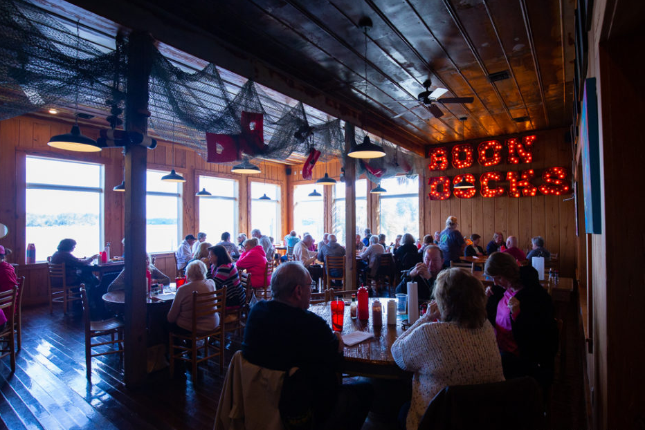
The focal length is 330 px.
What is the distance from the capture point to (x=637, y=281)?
123cm

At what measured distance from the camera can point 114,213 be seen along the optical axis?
7.24m

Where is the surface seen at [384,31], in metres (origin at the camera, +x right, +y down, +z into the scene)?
(0.62, -1.82, 3.30)

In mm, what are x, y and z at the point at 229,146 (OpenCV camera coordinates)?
(-924, -687, 3381)

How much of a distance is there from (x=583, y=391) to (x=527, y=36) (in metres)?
3.43

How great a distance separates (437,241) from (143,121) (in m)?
6.55

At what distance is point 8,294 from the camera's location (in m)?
3.44

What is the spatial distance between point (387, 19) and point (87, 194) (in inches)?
268

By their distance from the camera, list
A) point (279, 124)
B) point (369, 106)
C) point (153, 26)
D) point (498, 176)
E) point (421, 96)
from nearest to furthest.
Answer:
point (153, 26) → point (279, 124) → point (421, 96) → point (369, 106) → point (498, 176)

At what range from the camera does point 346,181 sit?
5.54 metres

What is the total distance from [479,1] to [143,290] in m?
3.98

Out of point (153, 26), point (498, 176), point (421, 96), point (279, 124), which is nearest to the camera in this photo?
point (153, 26)

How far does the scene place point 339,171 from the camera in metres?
10.1

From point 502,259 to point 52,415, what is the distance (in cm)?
345

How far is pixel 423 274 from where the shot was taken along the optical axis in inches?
115

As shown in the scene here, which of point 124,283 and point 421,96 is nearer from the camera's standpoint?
point 124,283

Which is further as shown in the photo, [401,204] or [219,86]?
[401,204]

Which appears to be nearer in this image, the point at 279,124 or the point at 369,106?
the point at 279,124

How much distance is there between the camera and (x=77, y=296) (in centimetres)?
571

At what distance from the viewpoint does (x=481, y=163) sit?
7.44 m

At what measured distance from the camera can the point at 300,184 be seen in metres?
10.9

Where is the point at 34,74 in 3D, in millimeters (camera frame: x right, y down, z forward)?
(-1994, -976, 2404)

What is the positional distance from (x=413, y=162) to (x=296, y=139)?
4619 mm
